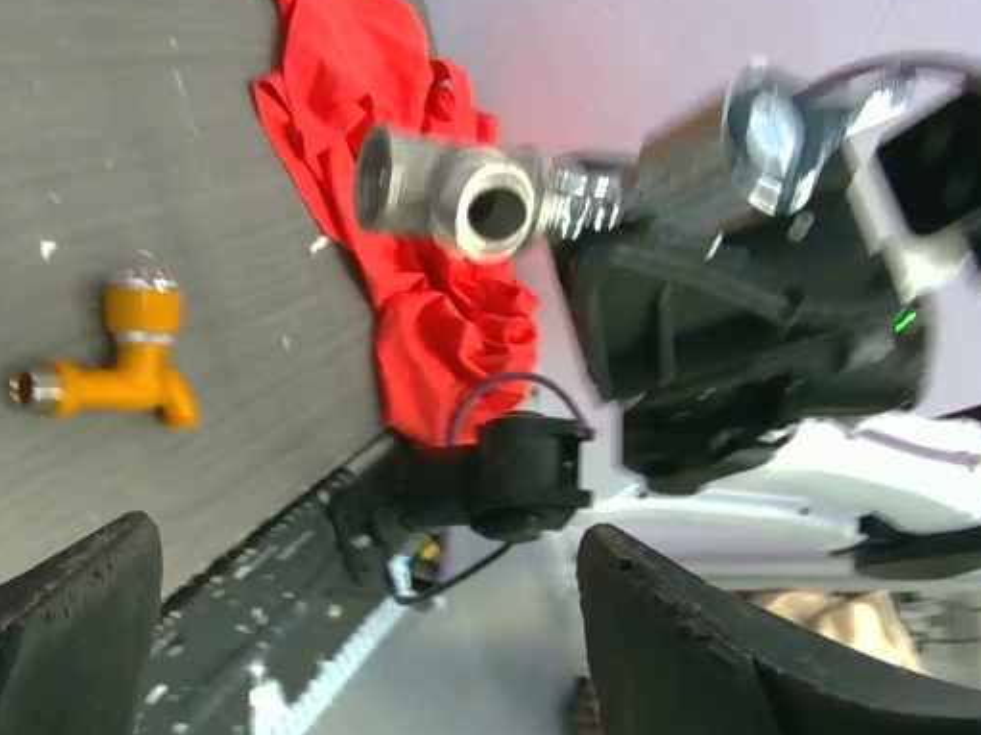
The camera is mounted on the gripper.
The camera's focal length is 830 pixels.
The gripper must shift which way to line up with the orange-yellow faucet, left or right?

Confirmed: left.

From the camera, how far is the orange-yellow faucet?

Looks like 15in.

